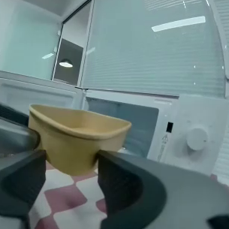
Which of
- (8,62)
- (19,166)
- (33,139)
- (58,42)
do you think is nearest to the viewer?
(19,166)

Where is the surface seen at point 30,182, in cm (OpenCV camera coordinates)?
(-5.6, 5.3, 6.3)

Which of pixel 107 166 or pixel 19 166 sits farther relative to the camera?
pixel 107 166

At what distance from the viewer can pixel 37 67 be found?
1424 millimetres

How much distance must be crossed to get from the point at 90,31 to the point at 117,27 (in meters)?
0.38

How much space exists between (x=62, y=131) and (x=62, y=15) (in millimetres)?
2463

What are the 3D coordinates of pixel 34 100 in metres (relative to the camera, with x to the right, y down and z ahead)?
(-0.255, -0.041, 0.304)

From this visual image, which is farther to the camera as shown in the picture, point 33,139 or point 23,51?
point 23,51

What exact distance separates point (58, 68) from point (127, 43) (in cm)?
139.0

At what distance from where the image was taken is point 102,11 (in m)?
0.89

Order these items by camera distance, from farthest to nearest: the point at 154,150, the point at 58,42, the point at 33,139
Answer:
1. the point at 58,42
2. the point at 154,150
3. the point at 33,139

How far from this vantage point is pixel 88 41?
3.332ft

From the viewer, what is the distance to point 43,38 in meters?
1.36

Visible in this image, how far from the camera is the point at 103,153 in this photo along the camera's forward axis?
9.6cm

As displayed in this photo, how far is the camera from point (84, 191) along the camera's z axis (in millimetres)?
247

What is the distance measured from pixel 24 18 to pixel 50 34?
0.52 m

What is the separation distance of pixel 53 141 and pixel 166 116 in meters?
0.25

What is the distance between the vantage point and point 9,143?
64 millimetres

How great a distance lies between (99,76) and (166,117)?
76.4 cm

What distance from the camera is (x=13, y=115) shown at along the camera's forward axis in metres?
0.12

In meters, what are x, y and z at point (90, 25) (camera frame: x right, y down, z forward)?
(-0.194, -0.957, 0.998)

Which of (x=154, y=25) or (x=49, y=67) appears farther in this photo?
(x=49, y=67)

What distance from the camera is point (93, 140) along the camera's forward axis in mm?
93
